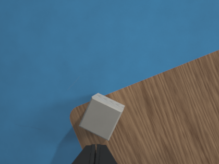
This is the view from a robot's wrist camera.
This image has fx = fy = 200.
How far does the block at (101, 116) lie from the point of view of this shot?
That's 16.9cm.

Depth reading at point (153, 126)?
Approximately 19.3cm.

What distance is point (105, 79) from the camera at?
Estimated at 19.7cm.

Tell me if point (49, 19) is nearer to the camera than 40cm. Reply YES or NO.
YES

Estimate the distance between the camera and point (34, 50).
20.6cm.

